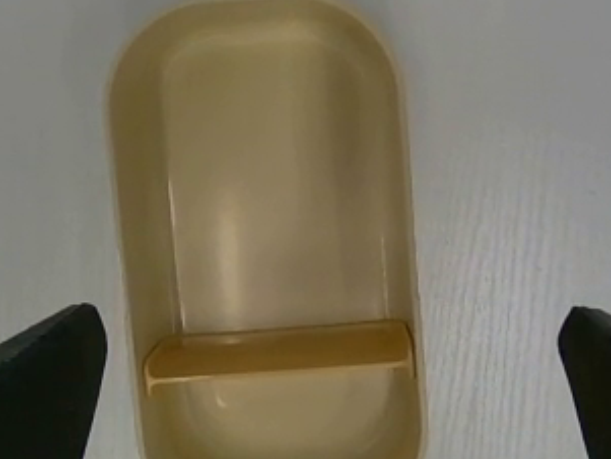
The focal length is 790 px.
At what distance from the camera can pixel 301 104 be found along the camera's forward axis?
1.004 feet

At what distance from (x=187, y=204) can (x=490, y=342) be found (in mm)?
131

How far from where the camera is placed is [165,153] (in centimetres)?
30.8

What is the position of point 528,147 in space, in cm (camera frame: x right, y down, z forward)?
(8.7, -3.2, 30.3)

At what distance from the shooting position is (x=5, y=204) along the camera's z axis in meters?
0.317

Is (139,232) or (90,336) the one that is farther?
(139,232)

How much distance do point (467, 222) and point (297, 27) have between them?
0.327 feet

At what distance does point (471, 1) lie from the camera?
0.299 metres

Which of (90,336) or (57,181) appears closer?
(90,336)

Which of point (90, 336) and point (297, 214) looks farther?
point (297, 214)

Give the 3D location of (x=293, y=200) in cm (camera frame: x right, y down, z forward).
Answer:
(-0.4, -1.2, 31.0)

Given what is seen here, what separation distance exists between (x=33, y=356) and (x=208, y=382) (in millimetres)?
205

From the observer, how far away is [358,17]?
0.290 meters

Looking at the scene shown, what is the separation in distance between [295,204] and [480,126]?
78mm

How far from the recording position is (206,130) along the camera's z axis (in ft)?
1.013

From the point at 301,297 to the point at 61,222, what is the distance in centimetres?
9.9

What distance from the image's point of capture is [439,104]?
11.95 inches

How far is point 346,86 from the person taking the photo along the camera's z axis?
304 millimetres

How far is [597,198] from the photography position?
0.996 ft

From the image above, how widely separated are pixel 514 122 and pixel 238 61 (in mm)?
109

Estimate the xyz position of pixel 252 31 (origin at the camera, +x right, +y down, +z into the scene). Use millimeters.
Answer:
(-20, -75, 303)
